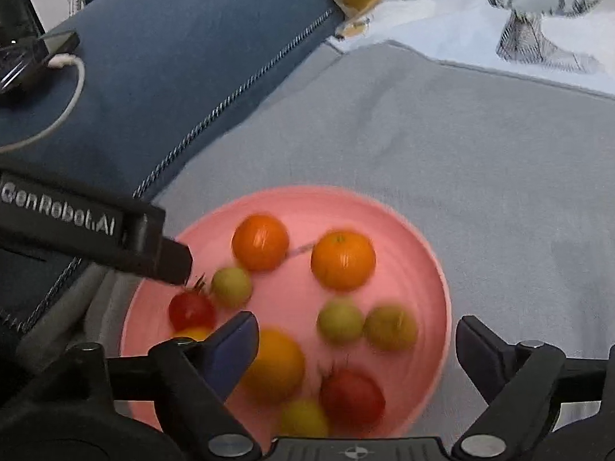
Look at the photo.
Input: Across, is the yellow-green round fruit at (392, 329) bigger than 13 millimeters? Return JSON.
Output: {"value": true}
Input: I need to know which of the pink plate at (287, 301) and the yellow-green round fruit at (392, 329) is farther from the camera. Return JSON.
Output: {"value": "pink plate"}
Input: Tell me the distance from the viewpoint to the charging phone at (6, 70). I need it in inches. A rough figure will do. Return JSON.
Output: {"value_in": 9}
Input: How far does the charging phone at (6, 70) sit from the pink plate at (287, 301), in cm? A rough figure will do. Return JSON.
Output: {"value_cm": 28}
